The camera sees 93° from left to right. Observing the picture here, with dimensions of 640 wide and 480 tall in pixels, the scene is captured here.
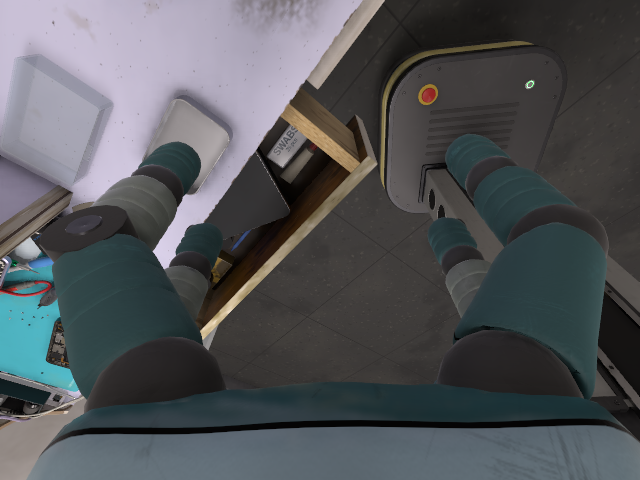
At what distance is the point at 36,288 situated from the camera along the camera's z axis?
0.44 metres

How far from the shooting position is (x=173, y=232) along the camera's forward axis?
0.38 metres

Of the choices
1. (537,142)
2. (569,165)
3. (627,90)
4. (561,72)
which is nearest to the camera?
(561,72)

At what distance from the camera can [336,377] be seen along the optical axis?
6.739 feet

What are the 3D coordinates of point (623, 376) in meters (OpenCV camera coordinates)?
(0.371, 0.167, 0.374)

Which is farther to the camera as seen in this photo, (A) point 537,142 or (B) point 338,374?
(B) point 338,374

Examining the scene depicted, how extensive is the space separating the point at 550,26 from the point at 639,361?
0.94 metres

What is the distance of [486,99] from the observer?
76.3 cm

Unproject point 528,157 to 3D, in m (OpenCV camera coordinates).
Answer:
(0.583, -0.231, 0.854)

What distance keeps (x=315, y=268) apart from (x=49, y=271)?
109.2 centimetres

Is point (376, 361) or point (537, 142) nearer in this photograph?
point (537, 142)

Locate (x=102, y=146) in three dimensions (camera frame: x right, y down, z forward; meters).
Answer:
(-0.223, -0.096, 0.313)

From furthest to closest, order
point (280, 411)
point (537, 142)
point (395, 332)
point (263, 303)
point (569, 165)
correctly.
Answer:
point (395, 332) → point (263, 303) → point (569, 165) → point (537, 142) → point (280, 411)

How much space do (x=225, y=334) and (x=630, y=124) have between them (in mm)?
1994

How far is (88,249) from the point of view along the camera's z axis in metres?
0.06

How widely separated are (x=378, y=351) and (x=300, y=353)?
478 mm

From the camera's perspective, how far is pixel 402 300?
5.192ft

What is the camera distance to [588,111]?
3.319 ft

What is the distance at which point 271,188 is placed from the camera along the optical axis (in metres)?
0.43

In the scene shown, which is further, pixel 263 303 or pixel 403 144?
pixel 263 303

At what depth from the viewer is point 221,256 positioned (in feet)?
1.77

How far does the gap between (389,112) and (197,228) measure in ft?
2.51

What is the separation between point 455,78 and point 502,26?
32.6 cm
